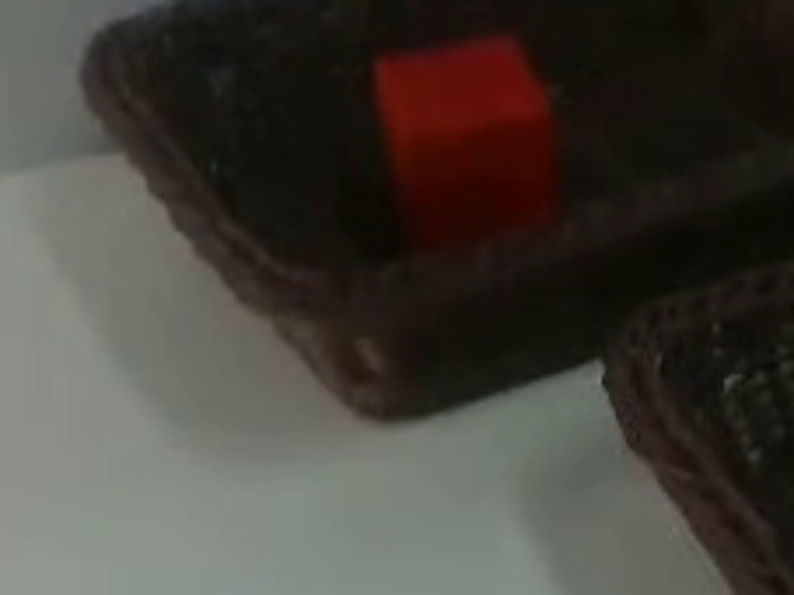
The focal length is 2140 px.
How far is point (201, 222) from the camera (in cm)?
62.4
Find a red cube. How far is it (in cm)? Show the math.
Position in the image: (466, 110)
Edge pixels: (392, 157), (553, 125)
Size in the image = √((553 − 392)² + (157 − 125)²) = 164 px
Real size ≈ 5.1 cm
Depth = focal length × real size ÷ size in the image = 2140 × 5.1 ÷ 164 = 66.5 cm
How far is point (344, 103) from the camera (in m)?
0.75
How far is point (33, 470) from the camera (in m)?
0.66
